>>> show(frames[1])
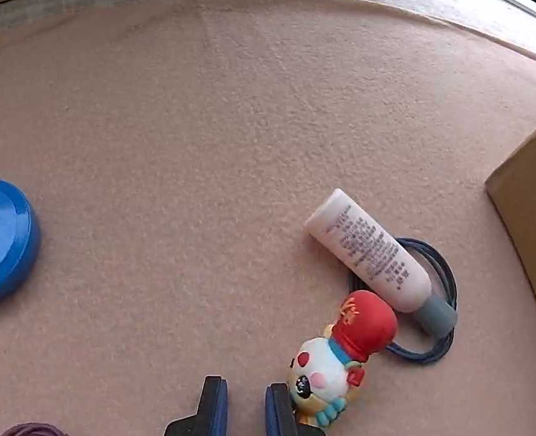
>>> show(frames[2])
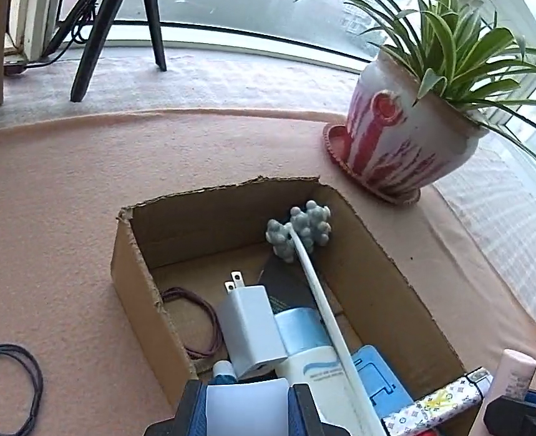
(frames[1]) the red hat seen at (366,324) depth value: 4 inches
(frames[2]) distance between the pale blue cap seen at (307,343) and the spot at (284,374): 1 inch
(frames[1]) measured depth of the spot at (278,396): 4 inches
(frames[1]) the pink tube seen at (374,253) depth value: 5 inches
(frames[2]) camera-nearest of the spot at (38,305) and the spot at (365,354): the spot at (38,305)
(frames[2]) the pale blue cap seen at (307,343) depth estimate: 9 inches
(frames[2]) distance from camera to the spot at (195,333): 9 inches
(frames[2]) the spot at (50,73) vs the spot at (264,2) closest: the spot at (50,73)
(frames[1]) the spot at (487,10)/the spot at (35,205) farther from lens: the spot at (487,10)
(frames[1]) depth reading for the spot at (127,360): 5 inches
